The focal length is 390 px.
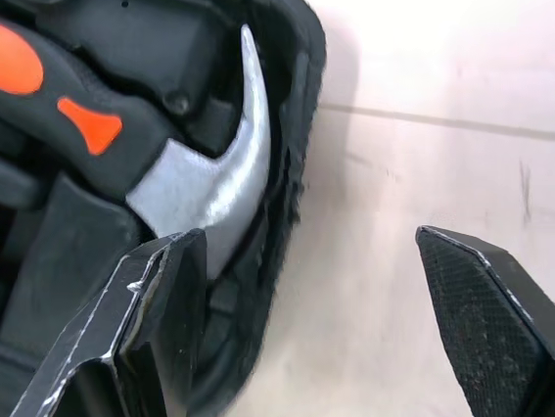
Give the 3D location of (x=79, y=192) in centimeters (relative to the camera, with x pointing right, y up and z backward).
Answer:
(-6.5, 0.5, -12.3)

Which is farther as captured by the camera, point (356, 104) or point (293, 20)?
point (356, 104)

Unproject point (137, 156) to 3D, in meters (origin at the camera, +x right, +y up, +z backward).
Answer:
(-0.045, 0.017, -0.121)

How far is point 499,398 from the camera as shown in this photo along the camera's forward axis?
0.224 ft

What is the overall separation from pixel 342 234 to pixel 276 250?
3.1cm

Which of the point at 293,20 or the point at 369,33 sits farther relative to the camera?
the point at 369,33

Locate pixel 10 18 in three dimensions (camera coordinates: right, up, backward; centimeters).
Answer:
(-9.5, 6.8, -13.0)

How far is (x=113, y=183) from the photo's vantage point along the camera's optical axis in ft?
0.395

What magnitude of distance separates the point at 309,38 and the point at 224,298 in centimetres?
8.4

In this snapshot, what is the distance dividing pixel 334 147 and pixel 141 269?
89mm

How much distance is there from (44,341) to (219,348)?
0.055 metres

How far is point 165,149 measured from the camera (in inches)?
4.79

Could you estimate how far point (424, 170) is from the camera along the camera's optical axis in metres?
0.135

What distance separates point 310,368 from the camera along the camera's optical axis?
0.411ft

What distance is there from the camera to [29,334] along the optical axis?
0.116 m

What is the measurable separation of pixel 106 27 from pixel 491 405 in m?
0.148

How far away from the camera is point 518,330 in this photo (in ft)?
0.203

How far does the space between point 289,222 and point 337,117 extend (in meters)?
0.050

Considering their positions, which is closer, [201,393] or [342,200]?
[201,393]

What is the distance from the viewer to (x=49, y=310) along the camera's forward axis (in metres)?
0.118

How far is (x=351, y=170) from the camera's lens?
13.7 centimetres
